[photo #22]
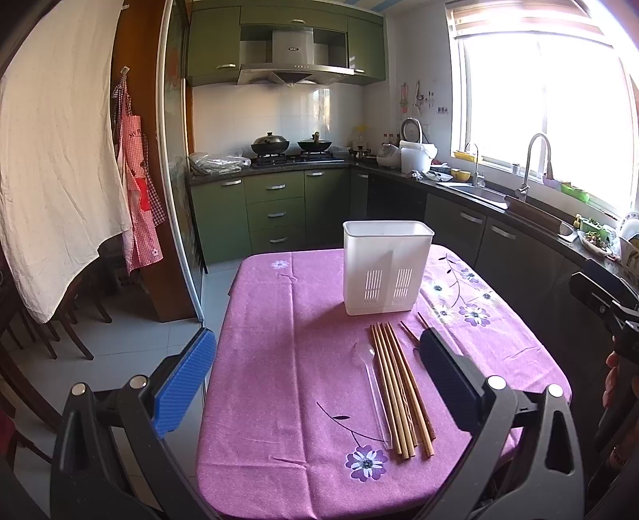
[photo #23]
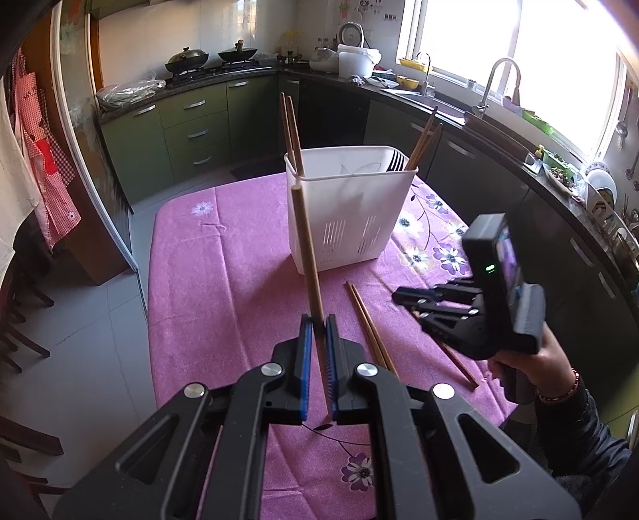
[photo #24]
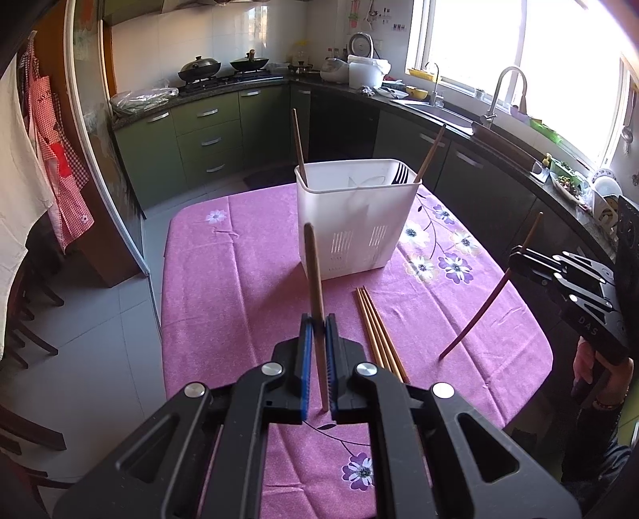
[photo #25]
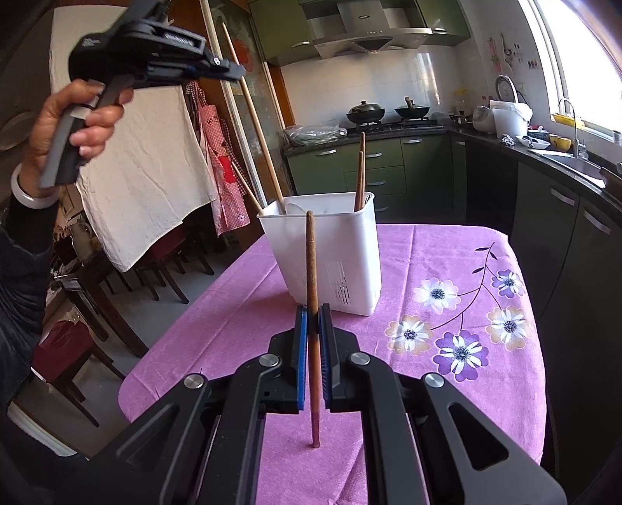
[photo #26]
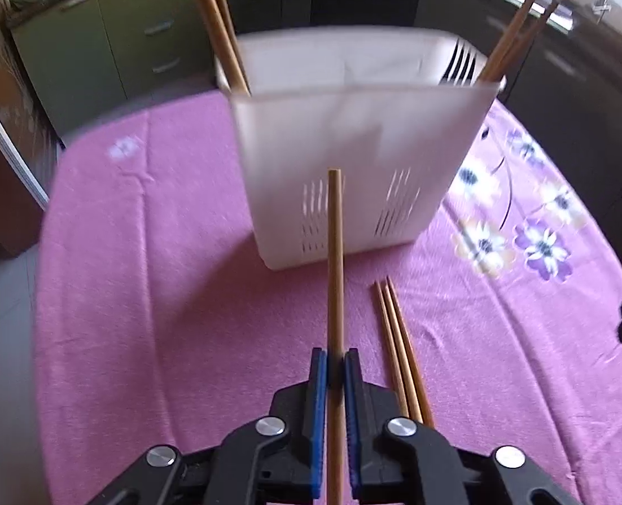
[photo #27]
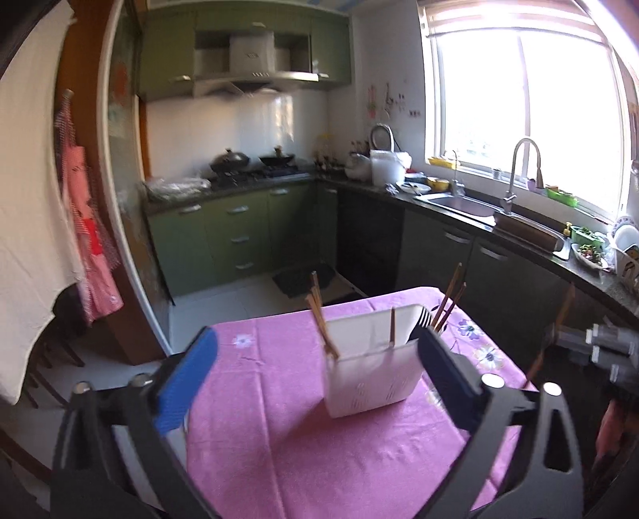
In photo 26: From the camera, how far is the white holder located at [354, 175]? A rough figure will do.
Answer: It's about 187 mm away.
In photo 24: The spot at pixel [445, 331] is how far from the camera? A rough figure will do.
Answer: 307 mm from the camera.
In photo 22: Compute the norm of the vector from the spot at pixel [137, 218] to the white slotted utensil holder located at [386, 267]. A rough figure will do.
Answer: The distance is about 1148 mm.
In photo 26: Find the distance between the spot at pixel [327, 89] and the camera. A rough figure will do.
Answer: The spot at pixel [327, 89] sits about 132 mm away.
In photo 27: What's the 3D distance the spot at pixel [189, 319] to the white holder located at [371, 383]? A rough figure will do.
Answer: About 1625 mm, straight-line.
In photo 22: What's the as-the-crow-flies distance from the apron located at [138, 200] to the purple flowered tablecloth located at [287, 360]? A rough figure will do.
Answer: About 1086 mm.
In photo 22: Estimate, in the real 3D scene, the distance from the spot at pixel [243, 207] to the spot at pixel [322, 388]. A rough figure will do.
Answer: That's roughly 1679 mm.
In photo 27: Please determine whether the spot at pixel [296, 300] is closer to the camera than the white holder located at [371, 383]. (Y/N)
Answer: N
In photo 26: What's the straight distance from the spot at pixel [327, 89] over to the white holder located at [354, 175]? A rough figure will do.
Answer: They're about 63 mm apart.
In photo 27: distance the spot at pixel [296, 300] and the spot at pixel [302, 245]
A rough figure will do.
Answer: That's roughly 491 mm.
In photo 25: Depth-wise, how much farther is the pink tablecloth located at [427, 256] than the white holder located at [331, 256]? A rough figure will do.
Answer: About 110 mm.
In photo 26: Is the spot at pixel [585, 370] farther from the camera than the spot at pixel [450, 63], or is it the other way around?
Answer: The farther one is the spot at pixel [585, 370].
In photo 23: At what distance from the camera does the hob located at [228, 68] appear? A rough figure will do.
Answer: That's 1306 mm.
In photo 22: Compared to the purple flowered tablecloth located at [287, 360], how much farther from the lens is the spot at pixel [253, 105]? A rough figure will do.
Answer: Approximately 1513 mm.
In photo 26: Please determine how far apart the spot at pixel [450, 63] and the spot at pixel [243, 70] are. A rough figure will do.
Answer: Roughly 126 mm.
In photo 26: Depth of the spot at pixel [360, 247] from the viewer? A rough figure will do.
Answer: The depth is 265 mm.
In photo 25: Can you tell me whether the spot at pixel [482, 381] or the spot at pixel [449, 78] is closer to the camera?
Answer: The spot at pixel [482, 381], I think.
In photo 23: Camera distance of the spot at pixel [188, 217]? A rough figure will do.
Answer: It's 400 mm away.
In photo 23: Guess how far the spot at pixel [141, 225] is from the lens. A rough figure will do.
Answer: Somewhere near 1369 mm.
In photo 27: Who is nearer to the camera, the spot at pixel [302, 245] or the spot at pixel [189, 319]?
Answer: The spot at pixel [189, 319] is nearer.
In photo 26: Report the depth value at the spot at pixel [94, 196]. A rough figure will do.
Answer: Estimated at 305 mm.
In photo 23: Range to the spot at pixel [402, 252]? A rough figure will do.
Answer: 382 mm from the camera.
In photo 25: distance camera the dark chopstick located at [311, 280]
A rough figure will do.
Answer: 134 mm from the camera.
